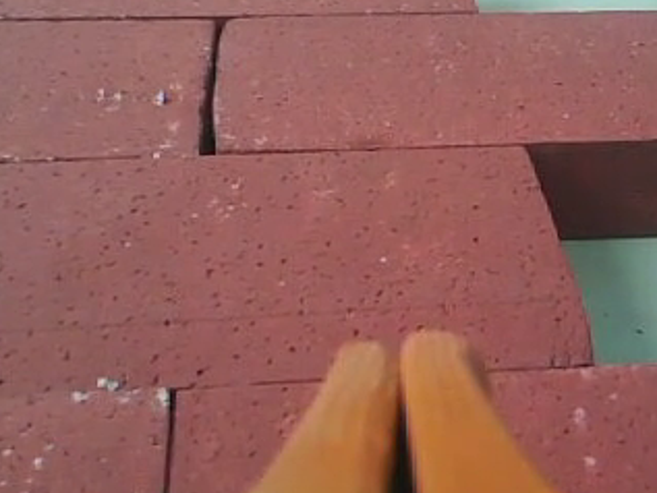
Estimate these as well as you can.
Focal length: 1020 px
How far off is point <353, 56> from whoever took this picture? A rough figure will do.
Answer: I'd estimate 18 inches.
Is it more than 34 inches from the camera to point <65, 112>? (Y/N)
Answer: N
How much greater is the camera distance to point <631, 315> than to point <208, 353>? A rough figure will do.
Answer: Just about 3 inches.
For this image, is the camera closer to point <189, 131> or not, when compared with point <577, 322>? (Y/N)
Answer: N
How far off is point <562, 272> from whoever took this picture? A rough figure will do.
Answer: Around 13 inches.
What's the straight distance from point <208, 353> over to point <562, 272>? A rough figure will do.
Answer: Approximately 5 inches.
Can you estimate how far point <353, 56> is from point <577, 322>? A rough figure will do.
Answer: Close to 7 inches.
